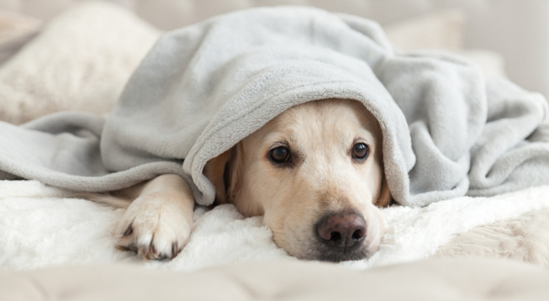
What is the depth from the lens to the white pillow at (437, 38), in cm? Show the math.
Opposite edges: (384, 26), (504, 62)
Physical size parallel to the image plane ≈ 19.5 cm
Size in the image = √((504 − 384)² + (62 − 26)²) = 125 px
Focal length ≈ 870 px
Distance from the camera = focal length × physical size ÷ size in the image = 870 × 19.5 ÷ 125 = 135.7 cm
